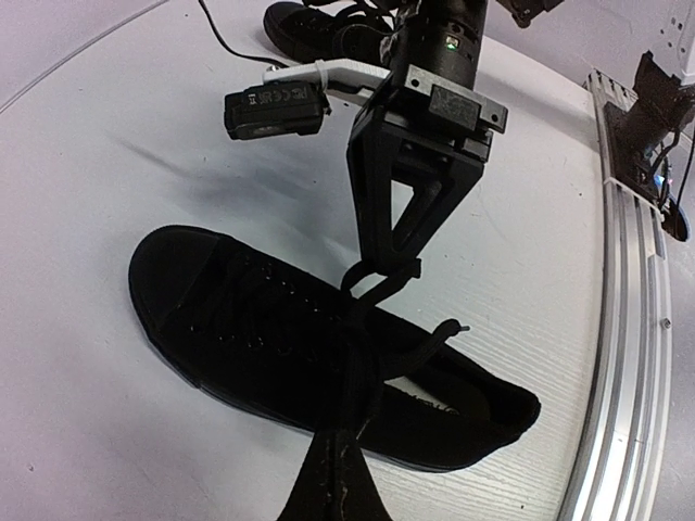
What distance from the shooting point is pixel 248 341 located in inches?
7.42

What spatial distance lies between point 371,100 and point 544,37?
1.773 feet

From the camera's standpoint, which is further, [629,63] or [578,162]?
[629,63]

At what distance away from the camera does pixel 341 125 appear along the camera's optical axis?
0.341 metres

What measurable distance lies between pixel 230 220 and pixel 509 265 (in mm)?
226

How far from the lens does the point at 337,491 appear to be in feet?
0.210

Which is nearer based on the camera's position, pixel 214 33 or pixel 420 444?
pixel 420 444

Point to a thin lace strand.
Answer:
(353, 382)

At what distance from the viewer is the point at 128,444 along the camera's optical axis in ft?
0.596

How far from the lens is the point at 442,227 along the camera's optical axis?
0.961 feet

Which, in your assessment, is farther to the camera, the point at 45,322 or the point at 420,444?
the point at 45,322

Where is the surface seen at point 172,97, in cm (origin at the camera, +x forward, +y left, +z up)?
(34.1, 17.6, 16.6)

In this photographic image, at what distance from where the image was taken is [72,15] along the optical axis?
374 millimetres

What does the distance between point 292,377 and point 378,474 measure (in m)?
0.084

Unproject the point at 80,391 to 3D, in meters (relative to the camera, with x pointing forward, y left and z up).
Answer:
(0.192, 0.170, -0.091)

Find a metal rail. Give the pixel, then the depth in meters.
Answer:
(624,326), 0.254 meters

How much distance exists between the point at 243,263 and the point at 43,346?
6.64 inches

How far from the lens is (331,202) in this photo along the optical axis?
291 mm

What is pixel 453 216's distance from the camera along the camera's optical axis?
30.0cm
